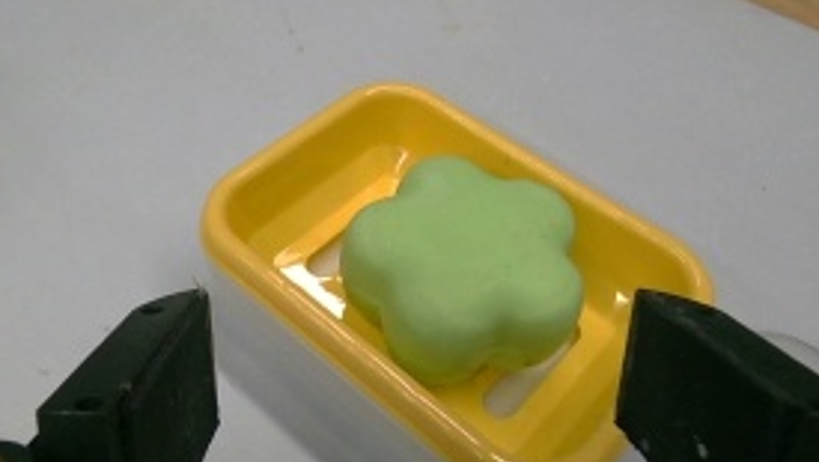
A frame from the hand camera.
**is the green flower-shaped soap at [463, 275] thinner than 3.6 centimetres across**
no

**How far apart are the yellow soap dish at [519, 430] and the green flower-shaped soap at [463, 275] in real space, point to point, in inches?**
2 inches

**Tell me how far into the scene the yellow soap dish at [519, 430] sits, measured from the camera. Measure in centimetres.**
18 centimetres

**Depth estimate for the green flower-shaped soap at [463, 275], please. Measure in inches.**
6 inches

